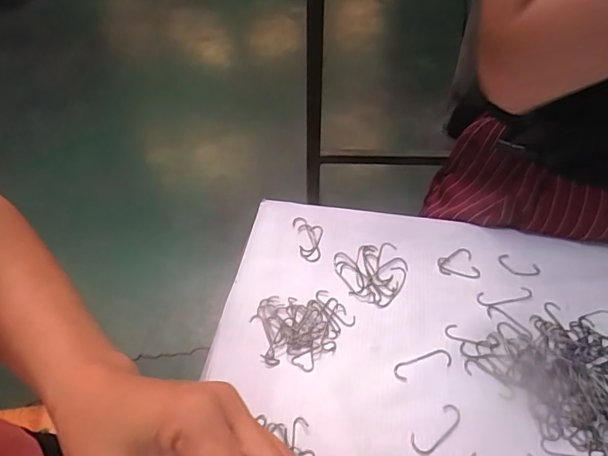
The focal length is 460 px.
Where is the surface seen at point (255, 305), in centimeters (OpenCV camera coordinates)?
(-4.1, 6.6, 39.3)

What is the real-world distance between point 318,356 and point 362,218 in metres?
0.158

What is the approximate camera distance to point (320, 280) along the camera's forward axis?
41.0 cm

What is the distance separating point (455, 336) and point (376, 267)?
92 millimetres

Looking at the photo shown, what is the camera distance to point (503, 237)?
0.439 meters

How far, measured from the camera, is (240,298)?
40.1cm

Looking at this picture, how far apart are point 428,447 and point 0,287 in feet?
0.965

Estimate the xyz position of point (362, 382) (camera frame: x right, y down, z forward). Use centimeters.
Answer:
(4.4, 11.7, 34.9)

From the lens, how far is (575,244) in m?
0.427

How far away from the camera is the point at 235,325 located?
0.381m

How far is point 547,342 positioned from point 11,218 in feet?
1.360

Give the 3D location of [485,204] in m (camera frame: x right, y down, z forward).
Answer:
(0.175, -0.023, 0.447)

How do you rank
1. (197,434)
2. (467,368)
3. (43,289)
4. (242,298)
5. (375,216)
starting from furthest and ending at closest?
1. (375,216)
2. (242,298)
3. (467,368)
4. (43,289)
5. (197,434)

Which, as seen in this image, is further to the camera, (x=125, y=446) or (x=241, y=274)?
(x=241, y=274)

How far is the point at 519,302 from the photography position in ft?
1.299

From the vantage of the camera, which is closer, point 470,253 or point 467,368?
point 467,368

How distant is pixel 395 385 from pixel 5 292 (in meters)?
0.269

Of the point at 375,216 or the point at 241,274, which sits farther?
the point at 375,216

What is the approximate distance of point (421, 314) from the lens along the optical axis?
1.281 ft

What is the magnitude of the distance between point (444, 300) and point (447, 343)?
0.139 ft

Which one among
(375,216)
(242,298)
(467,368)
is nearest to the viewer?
(467,368)

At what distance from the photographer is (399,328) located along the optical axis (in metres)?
0.380

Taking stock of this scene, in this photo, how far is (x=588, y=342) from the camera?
36.9 cm
